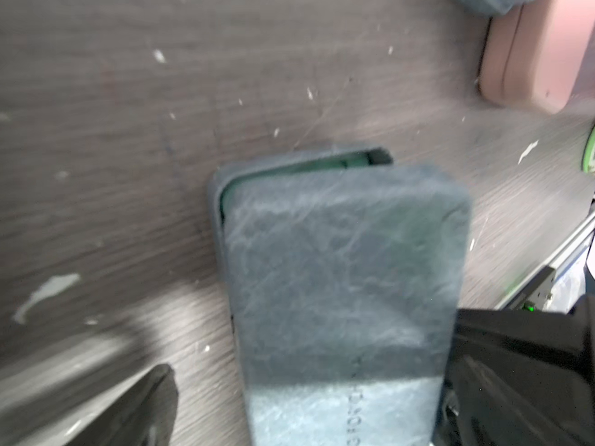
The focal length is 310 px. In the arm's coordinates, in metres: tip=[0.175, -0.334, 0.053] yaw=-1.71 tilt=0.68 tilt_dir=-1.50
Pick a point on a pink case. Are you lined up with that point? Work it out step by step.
Pink case: at (538, 38)
Going straight down, the gripper lands at: (311, 382)
Offset right in the image ≈ 0.147 m
Offset up in the image ≈ 0.103 m
Image right, in the arm's axes = (cos(yaw), sin(yaw)) = (cos(-1.71), sin(-1.71)) = (-0.139, -0.990)
Image up, in the arm's axes = (-sin(yaw), cos(yaw)) = (0.990, -0.139)
Move = offset right · image right + offset up · image up = 0.147 · (-0.139, -0.990) + 0.103 · (0.990, -0.139) = (0.082, -0.160) m
New position = tip + move = (0.175, -0.334) + (0.082, -0.160) = (0.257, -0.494) m
Distance to move = √(0.082² + (-0.160)²) = 0.180 m
Lined up (within 0.02 m)? 0.180 ≥ 0.02, so no
